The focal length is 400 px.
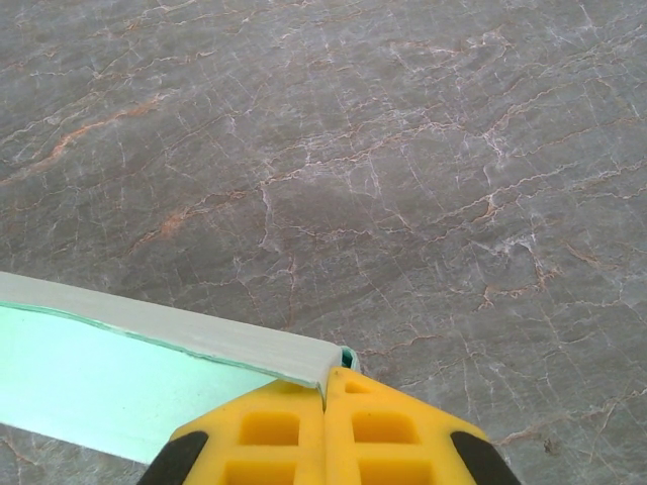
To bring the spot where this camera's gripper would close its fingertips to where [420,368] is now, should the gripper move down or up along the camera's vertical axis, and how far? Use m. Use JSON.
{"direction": "down", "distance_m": 0.032}

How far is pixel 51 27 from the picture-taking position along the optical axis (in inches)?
12.99

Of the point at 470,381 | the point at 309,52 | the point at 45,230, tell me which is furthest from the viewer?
the point at 309,52

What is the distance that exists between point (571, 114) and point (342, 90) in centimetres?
15.0

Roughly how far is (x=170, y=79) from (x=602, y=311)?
31.9 cm

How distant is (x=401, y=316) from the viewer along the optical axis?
21.5cm

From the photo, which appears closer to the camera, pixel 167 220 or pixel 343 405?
pixel 343 405

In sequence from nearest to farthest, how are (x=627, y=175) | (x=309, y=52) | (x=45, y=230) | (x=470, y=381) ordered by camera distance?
(x=470, y=381)
(x=627, y=175)
(x=45, y=230)
(x=309, y=52)

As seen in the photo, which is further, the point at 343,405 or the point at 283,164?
the point at 283,164

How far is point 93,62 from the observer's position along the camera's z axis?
310 mm

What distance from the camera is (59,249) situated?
0.25m

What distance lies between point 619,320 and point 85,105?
374 millimetres

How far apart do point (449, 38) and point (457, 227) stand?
149 millimetres

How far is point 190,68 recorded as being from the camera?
0.975ft

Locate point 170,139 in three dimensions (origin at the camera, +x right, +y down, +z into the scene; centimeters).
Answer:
(-11.0, -6.9, 27.4)

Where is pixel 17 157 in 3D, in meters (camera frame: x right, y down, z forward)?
(-0.224, -0.059, 0.282)

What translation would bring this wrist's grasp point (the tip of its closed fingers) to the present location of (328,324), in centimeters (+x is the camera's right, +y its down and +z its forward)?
(0.0, 1.2, 12.4)

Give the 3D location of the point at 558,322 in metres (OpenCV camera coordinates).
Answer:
(0.121, 0.044, 0.206)

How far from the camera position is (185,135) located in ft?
0.90

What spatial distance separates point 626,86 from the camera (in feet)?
0.83

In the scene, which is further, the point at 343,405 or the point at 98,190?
the point at 98,190

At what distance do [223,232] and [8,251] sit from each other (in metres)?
0.14

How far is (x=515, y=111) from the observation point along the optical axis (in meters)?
0.26

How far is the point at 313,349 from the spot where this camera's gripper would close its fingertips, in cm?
1.0

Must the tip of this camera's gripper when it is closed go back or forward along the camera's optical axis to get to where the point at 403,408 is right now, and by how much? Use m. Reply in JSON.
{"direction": "back", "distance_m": 0.022}

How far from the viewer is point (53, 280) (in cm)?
24.3

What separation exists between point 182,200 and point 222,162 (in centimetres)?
3.7
